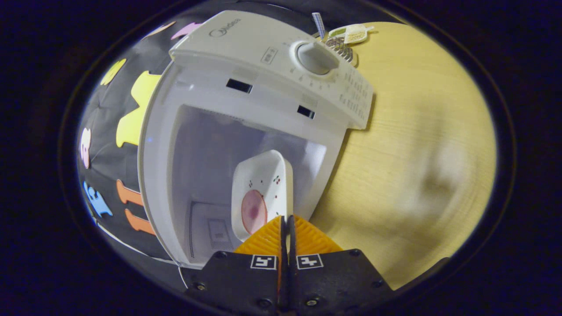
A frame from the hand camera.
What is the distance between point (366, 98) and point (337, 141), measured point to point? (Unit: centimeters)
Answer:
The distance separating point (366, 98) and point (337, 141) is roughly 8.1 centimeters.
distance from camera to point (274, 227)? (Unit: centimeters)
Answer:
In camera coordinates, point (274, 227) has a depth of 11.6 centimeters.
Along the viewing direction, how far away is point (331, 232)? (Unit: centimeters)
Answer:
From where the picture was taken, point (331, 232) is about 18.6 centimeters away.
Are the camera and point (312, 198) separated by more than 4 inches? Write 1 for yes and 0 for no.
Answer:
1
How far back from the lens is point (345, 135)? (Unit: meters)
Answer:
The range from the camera to point (345, 135) is 0.211 meters.
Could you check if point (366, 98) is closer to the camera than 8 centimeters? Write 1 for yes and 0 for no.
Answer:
0
